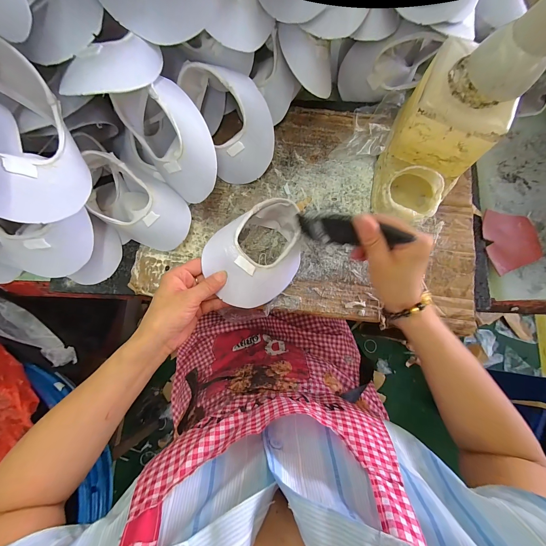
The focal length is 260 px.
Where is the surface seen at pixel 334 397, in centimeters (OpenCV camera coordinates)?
(7.4, 15.0, 31.3)

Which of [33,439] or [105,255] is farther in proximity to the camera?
[105,255]

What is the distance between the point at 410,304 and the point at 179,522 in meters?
0.27

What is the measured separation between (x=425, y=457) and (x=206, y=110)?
1.684 feet

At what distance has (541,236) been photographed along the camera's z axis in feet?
1.28

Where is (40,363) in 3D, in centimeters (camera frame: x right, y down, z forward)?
(-45.9, 17.9, 51.0)

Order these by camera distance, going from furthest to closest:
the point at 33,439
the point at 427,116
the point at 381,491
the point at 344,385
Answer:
the point at 344,385 → the point at 427,116 → the point at 33,439 → the point at 381,491

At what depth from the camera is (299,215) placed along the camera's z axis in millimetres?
329

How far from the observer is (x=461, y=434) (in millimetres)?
291

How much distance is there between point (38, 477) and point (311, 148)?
1.647 feet

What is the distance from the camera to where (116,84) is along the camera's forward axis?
0.25 m

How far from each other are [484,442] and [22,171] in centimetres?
54.6

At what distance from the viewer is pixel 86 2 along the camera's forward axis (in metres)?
0.25

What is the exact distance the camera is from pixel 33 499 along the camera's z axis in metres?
0.23

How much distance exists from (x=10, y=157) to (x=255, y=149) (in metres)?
0.27

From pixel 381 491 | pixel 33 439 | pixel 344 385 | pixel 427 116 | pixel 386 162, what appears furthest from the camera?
pixel 344 385

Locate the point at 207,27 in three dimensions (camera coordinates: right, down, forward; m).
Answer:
(-0.071, -0.264, 0.278)

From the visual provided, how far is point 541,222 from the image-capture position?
39.0cm

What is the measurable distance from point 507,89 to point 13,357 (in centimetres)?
85.0

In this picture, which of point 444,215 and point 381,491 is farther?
point 444,215

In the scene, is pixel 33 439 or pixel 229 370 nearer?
pixel 33 439

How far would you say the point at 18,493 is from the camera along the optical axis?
0.23m

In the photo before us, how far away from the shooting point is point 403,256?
0.26 m
